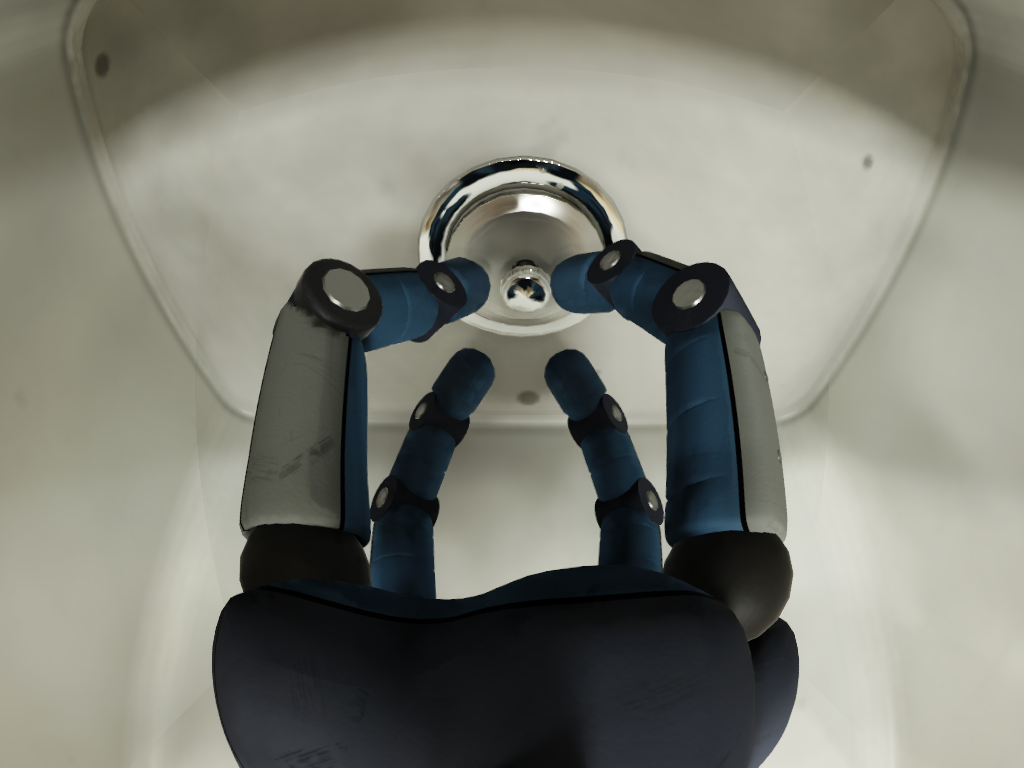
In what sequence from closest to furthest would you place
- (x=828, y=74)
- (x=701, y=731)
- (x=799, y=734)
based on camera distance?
(x=701, y=731) → (x=828, y=74) → (x=799, y=734)

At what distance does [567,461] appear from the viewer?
0.239m

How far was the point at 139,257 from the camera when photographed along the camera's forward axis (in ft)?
0.486

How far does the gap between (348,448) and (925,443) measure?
260 millimetres

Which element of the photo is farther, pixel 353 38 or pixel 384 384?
pixel 384 384

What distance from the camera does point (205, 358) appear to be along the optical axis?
212mm

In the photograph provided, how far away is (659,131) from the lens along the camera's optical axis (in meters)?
0.123

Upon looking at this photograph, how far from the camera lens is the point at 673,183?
13.9cm

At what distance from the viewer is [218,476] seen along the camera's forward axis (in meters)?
0.220

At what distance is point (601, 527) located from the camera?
12.1 cm

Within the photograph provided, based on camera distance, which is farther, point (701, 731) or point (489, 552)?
point (489, 552)

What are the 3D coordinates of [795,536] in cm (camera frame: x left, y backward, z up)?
(-18.0, -19.9, -9.7)

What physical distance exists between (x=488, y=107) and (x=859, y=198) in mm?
175

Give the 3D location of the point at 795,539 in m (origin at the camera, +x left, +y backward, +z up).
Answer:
(-0.179, -0.198, -0.098)

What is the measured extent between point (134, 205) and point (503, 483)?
26.3cm

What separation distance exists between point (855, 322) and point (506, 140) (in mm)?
227

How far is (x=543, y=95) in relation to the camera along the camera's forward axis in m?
0.116

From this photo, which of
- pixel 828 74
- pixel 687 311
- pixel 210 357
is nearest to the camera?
pixel 687 311

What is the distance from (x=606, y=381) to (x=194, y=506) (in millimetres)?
277

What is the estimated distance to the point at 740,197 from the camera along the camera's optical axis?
13.9 centimetres

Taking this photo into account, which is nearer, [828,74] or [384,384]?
[828,74]

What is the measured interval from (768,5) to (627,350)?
7.07 inches

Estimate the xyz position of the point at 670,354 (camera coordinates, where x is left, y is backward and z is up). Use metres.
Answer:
(-0.028, -0.068, 0.005)
